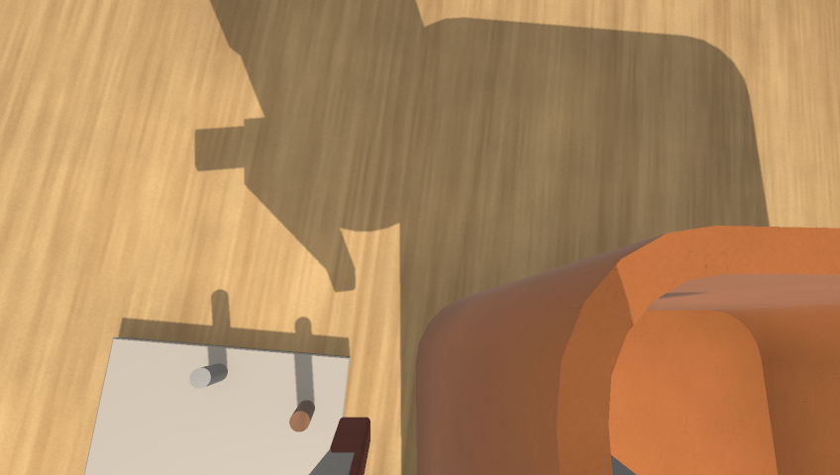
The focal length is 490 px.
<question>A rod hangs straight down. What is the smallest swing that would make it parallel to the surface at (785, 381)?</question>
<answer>0°</answer>
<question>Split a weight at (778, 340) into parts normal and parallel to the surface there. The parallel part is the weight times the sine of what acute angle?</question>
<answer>90°</answer>
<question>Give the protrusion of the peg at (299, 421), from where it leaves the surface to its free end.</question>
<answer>0.03 metres</answer>
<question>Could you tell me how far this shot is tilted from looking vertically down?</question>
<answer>14°</answer>
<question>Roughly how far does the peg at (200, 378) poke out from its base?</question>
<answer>0.02 metres</answer>
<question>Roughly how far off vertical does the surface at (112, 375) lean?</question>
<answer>90°</answer>
